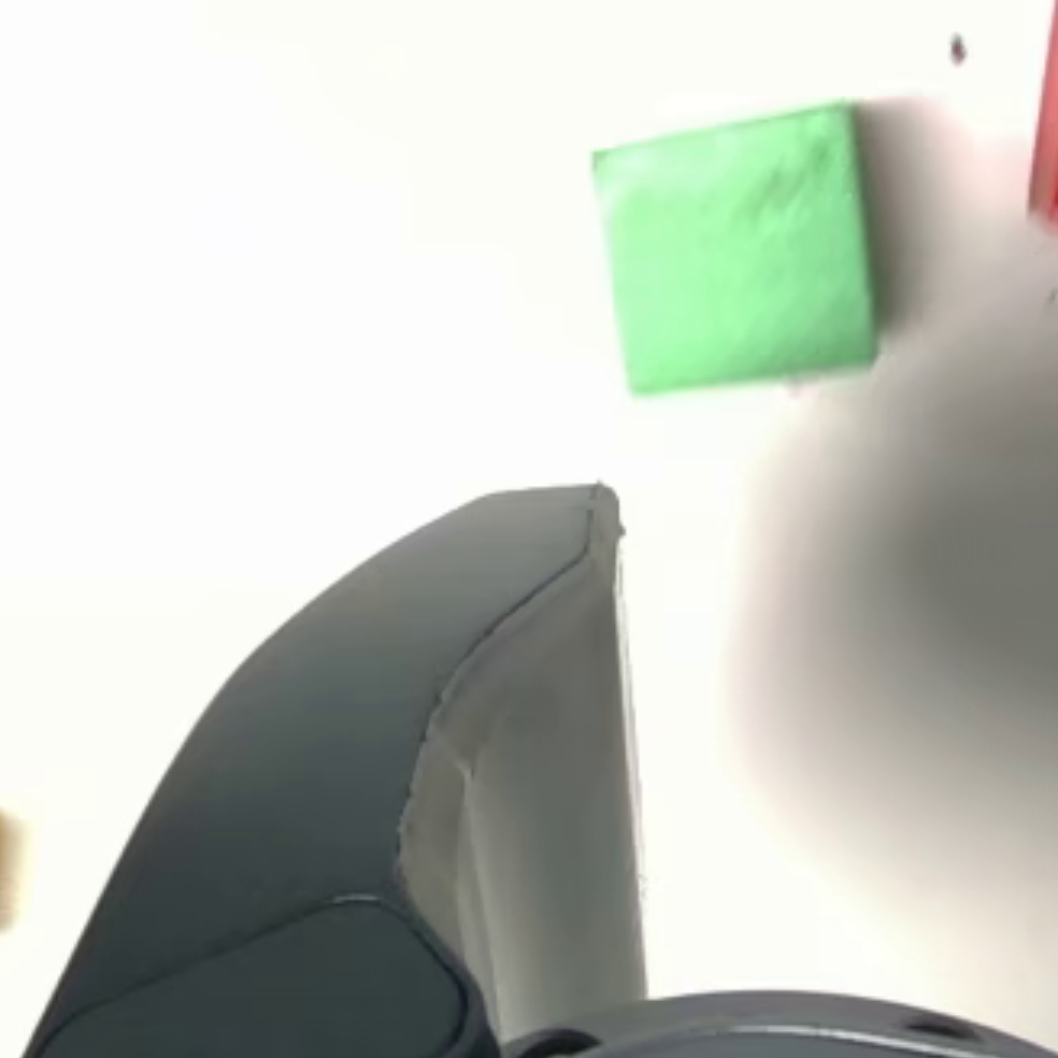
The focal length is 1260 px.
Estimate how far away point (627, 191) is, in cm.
19.2
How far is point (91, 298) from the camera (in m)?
0.259
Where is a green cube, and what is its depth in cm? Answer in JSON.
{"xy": [730, 224], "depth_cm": 19.1}
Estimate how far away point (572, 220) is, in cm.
23.4
